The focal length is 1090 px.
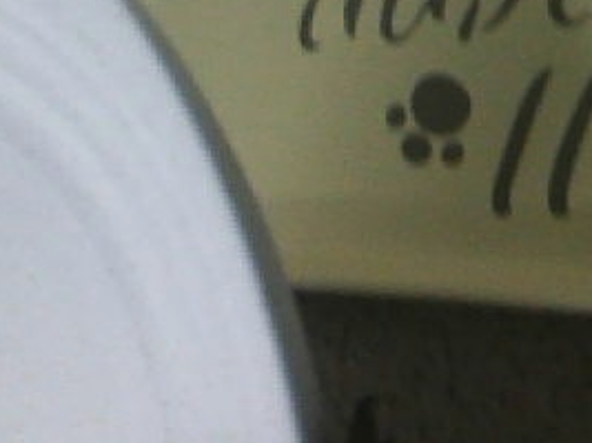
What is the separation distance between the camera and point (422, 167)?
9.18 inches

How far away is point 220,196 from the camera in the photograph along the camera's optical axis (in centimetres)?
11.6

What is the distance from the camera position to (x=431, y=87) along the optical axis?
0.234 metres

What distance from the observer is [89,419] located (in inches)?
5.63

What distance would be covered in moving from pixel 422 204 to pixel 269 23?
0.207 feet

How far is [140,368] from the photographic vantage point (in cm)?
13.9

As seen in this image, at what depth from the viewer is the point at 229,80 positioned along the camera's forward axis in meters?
0.267

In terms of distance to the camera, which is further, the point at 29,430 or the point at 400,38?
the point at 400,38

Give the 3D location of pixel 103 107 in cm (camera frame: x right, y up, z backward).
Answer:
(-2.4, 1.4, -13.7)

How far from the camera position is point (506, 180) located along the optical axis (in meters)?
0.221

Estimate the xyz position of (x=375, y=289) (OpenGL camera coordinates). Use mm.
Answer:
(17, -15, -233)

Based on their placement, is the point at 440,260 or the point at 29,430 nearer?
the point at 29,430

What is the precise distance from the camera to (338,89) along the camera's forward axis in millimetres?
249

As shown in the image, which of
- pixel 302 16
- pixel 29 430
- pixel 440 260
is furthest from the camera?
pixel 302 16

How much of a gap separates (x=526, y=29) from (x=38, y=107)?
11.4 cm

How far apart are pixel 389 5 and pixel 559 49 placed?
0.043m

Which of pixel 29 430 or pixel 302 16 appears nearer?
pixel 29 430

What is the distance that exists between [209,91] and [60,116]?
0.129 meters

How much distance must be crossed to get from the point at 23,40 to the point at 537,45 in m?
0.115

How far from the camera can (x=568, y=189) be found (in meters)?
0.214

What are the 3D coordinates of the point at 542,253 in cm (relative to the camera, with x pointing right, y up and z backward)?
(4.8, -0.6, -21.3)

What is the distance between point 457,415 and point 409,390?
13mm

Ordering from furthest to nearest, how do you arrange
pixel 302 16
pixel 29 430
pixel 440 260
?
pixel 302 16 → pixel 440 260 → pixel 29 430
